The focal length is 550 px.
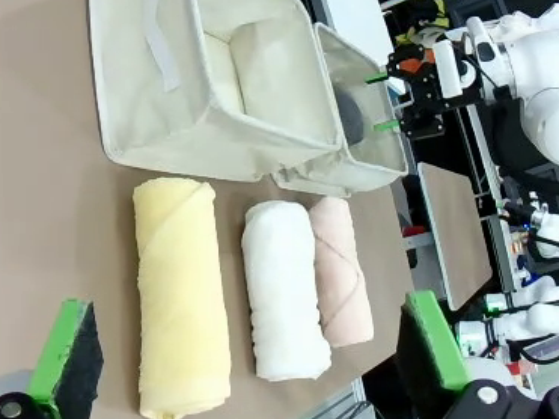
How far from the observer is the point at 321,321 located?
29.97 inches

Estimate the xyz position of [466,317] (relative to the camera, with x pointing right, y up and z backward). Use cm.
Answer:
(81.3, -47.7, -226.7)

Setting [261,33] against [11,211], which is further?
[261,33]

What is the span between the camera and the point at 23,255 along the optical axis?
391mm

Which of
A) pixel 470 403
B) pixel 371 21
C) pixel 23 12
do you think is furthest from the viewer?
pixel 371 21

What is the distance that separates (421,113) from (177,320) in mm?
499

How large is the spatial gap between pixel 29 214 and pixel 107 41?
211 millimetres

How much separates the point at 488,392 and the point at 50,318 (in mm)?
373

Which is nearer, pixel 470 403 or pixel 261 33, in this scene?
pixel 470 403

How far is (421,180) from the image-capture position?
6.827 feet

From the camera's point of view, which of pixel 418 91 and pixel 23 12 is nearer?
pixel 23 12

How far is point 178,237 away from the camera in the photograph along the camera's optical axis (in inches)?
18.66

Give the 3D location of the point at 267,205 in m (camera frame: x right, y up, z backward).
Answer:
(-0.014, 0.004, -0.639)

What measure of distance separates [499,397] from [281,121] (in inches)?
24.66

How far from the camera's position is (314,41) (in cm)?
70.2

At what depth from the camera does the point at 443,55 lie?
2.318 feet

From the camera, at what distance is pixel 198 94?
459 millimetres

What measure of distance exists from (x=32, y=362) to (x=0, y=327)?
0.04m

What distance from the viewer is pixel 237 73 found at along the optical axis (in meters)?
0.74

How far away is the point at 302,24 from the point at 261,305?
1.213 feet

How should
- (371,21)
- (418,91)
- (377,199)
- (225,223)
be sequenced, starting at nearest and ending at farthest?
1. (225,223)
2. (418,91)
3. (377,199)
4. (371,21)

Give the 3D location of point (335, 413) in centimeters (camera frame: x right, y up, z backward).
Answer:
(11.7, -41.9, -106.8)

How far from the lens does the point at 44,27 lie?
46.3 cm
